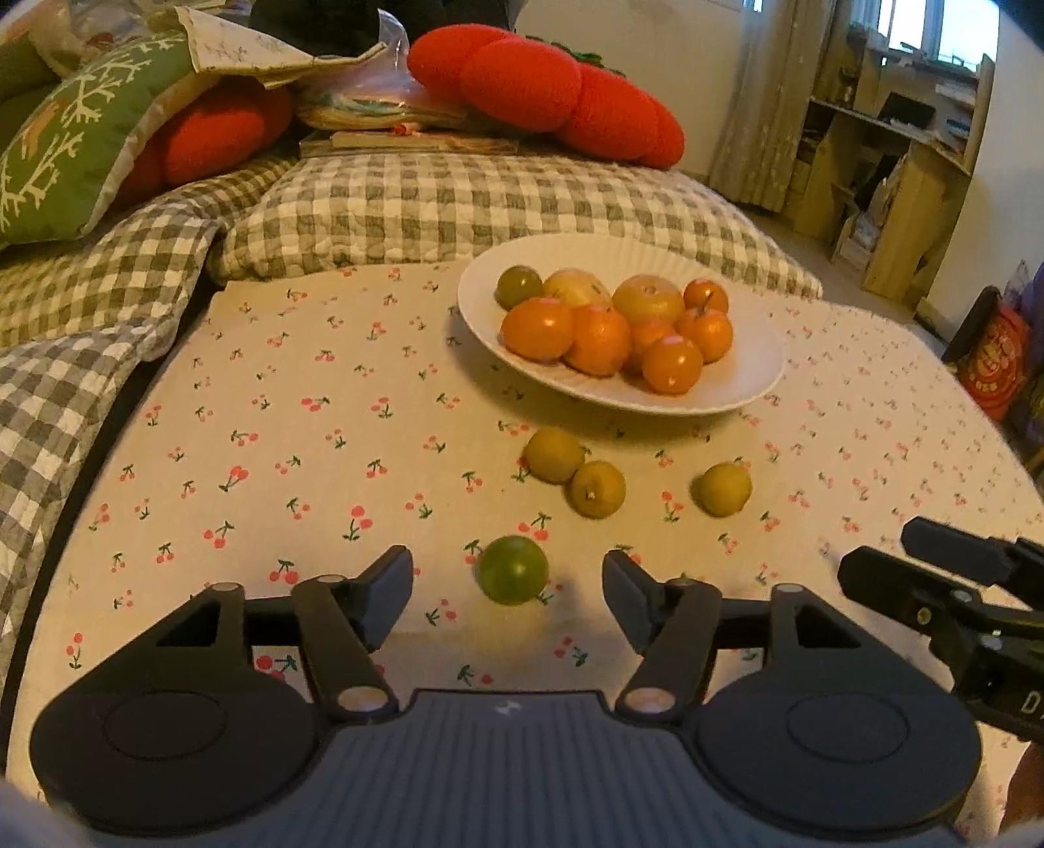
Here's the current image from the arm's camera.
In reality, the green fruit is 2.9cm wide.
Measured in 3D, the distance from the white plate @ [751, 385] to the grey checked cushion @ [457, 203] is 27.6cm.
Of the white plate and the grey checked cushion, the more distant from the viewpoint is the grey checked cushion.
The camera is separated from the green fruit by 18.3cm.
